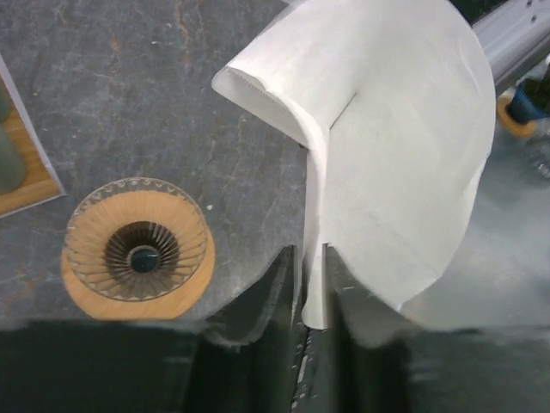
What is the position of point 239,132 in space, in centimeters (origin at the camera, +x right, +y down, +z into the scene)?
(-5.3, -11.4, 57.9)

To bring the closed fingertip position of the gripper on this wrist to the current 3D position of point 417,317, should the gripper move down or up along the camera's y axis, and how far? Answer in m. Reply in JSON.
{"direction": "down", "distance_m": 0.146}

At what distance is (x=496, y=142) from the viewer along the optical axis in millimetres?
732

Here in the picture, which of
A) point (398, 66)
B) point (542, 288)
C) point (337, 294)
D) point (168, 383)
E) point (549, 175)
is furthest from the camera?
point (549, 175)

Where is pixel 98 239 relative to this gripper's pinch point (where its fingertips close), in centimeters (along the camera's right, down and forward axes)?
(-16.0, 0.9, 17.6)

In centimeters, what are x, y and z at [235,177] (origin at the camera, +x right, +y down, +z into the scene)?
(-5.6, -4.2, 54.6)

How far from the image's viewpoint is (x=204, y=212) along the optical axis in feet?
1.684

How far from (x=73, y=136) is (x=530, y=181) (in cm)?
81.7

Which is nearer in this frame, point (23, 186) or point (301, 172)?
point (23, 186)

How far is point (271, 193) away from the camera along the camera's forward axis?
0.551 meters

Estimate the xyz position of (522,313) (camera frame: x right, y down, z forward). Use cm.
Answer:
(41.6, 18.1, 58.2)

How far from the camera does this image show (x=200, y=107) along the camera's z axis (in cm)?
57.7

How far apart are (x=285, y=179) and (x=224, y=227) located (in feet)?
0.400

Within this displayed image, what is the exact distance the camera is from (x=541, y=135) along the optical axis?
0.726 meters

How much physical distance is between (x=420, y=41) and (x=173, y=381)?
0.156 m

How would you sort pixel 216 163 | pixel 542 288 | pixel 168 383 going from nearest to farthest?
1. pixel 168 383
2. pixel 216 163
3. pixel 542 288

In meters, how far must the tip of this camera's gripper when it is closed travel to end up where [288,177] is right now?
0.426

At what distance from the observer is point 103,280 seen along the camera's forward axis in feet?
1.027

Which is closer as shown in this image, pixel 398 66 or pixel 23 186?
pixel 398 66

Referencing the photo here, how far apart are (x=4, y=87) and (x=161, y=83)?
19.3 centimetres

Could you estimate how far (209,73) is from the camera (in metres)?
0.607

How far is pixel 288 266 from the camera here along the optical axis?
0.384 ft

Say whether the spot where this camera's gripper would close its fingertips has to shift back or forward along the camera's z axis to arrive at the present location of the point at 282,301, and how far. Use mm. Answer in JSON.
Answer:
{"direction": "back", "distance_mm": 58}

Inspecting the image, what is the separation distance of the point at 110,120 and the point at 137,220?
0.829ft

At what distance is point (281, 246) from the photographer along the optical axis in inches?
20.60

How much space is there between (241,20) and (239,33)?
0.111ft

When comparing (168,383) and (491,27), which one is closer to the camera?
(168,383)
